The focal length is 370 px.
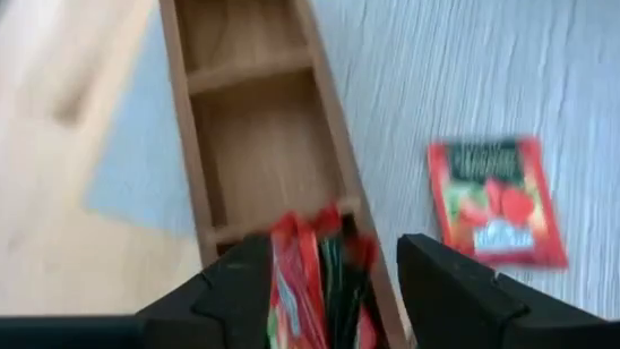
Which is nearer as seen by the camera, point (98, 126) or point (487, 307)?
point (487, 307)

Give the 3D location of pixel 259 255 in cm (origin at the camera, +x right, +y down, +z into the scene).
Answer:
(-1.2, 1.9, 8.5)

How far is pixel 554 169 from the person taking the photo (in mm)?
214

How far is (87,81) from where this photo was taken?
0.786 ft

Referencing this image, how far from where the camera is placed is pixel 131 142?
0.227 m

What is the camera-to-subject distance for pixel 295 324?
13.3cm

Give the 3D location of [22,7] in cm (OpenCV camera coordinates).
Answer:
(-20.7, -12.0, 25.6)

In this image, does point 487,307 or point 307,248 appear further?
point 307,248

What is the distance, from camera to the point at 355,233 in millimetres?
152

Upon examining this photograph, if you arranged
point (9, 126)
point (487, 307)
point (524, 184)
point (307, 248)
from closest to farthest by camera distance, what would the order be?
point (487, 307) < point (307, 248) < point (524, 184) < point (9, 126)

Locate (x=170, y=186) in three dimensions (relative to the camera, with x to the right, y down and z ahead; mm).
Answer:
(-84, 7, 219)

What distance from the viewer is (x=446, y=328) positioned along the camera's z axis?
3.07 inches

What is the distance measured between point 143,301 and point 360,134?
0.520ft

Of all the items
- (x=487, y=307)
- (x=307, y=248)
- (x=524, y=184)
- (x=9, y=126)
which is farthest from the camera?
(x=9, y=126)

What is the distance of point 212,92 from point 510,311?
161 mm

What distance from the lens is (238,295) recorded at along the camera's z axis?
0.067m

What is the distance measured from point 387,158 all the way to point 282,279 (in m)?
0.110

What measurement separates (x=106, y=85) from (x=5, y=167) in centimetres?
8.1

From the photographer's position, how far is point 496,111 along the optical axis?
225 millimetres

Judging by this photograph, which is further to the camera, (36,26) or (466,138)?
(36,26)

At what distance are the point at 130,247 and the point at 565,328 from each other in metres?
0.214

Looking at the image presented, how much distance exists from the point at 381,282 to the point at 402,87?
133 millimetres

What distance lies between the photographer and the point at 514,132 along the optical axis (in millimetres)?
221
